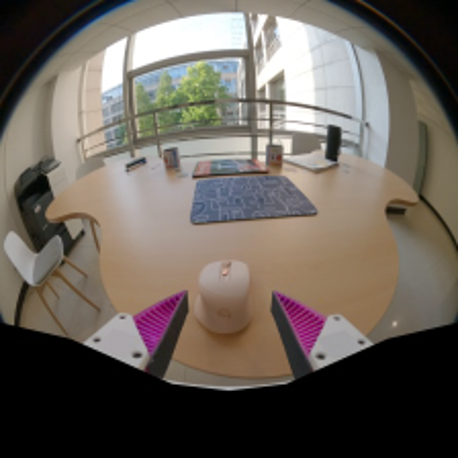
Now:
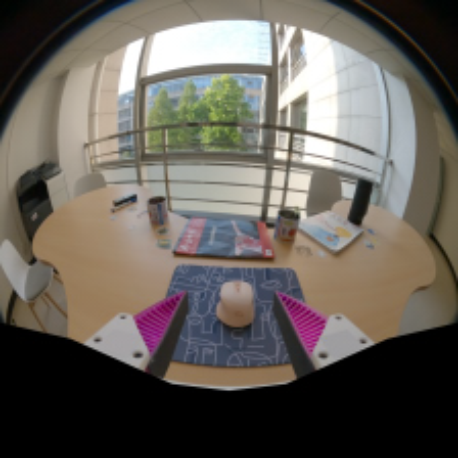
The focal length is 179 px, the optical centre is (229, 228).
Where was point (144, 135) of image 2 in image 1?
[134, 122]
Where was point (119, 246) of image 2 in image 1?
[142, 183]
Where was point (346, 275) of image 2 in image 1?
[327, 181]
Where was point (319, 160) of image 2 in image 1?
[300, 126]
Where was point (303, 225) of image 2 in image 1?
[288, 159]
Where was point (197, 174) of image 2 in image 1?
[188, 150]
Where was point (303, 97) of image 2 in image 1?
[280, 75]
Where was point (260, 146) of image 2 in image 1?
[244, 118]
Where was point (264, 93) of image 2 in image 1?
[241, 74]
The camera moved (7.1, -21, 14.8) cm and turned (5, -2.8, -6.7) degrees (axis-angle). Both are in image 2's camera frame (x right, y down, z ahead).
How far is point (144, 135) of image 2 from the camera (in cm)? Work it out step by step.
Same point in image 1: (134, 122)
Lens distortion: too large to triangulate
Depth ≈ 177.9 cm
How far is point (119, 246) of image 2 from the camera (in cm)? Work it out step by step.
Same point in image 1: (142, 183)
Lens distortion: too large to triangulate
Depth ≈ 49.1 cm
